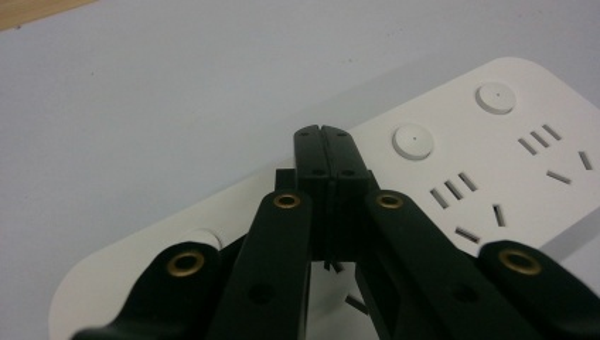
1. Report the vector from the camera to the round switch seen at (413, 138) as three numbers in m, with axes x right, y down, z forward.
(0.043, -0.012, 0.116)
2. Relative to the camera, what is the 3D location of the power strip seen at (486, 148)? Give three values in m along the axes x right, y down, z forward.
(0.070, -0.008, 0.115)
